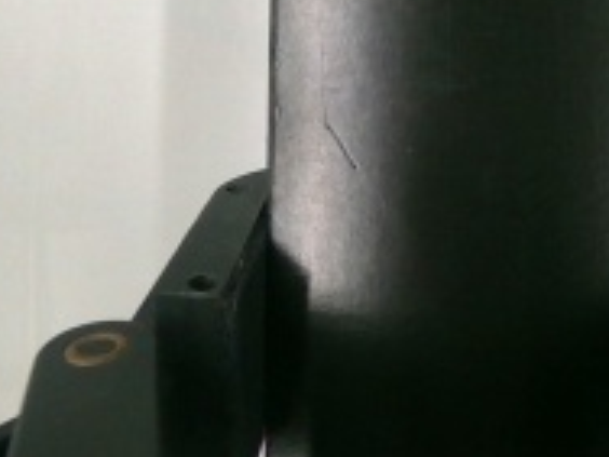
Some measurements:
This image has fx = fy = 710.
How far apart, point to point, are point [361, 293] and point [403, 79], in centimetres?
2.6 centimetres

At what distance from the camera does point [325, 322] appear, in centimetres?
8.5 centimetres

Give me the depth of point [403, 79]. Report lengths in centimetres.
8.1 centimetres

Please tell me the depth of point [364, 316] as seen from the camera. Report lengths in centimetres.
8.4 centimetres

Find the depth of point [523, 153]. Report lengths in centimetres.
7.9 centimetres

